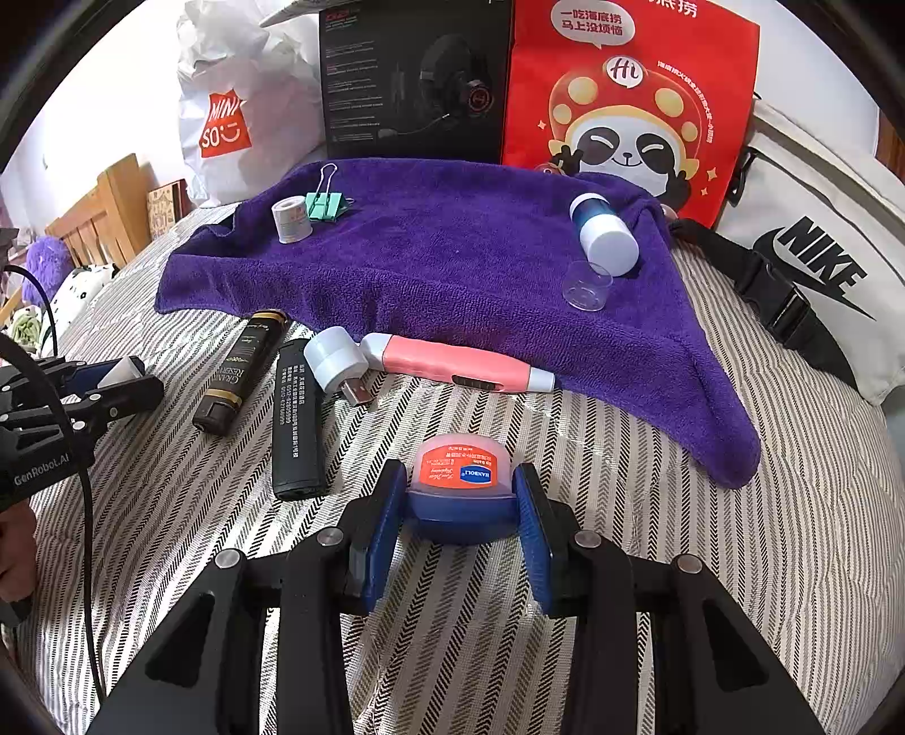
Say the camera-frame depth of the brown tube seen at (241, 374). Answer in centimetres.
14.5 centimetres

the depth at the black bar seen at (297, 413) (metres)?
0.130 metres

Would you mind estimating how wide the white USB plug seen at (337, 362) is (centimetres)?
2.2 centimetres

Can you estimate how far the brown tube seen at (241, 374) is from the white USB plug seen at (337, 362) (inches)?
2.3 inches

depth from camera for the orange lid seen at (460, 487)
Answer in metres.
0.105 metres

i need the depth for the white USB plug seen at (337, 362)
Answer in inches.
5.2 inches

